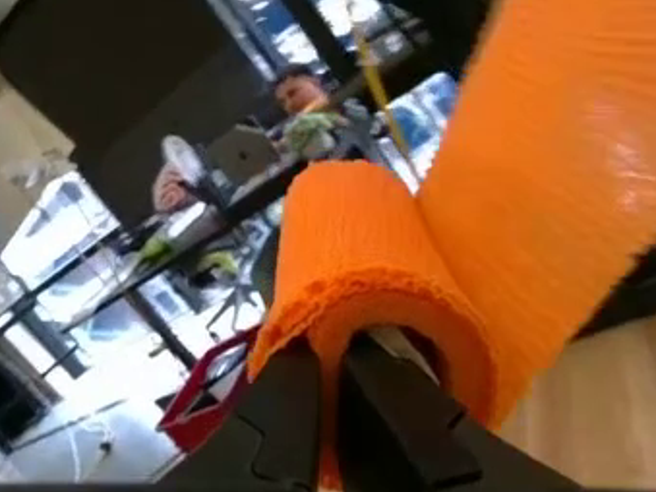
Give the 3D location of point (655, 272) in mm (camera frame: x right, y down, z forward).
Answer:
(298, 25, 608)

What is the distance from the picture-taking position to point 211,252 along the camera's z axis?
3.64 meters

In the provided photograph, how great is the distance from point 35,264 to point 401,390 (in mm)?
4837

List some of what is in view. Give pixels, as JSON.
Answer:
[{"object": "band", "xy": [641, 78]}]

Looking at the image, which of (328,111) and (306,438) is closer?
(306,438)

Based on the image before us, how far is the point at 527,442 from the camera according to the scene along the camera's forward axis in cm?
55.3

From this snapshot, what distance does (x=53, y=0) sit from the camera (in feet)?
11.79

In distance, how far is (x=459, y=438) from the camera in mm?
69

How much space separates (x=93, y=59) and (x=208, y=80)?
74.7 centimetres

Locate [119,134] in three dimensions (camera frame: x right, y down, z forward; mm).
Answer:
(-1339, -711, 3888)

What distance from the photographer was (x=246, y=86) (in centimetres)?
361.9

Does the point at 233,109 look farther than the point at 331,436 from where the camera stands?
Yes

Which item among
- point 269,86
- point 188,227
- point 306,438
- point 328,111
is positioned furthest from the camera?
point 269,86

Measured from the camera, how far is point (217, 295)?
3813mm

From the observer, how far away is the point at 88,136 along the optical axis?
12.891 ft

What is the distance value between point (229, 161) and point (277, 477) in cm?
258.3

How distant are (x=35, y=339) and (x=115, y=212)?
4.298 ft

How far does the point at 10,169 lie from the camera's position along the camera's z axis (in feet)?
13.49
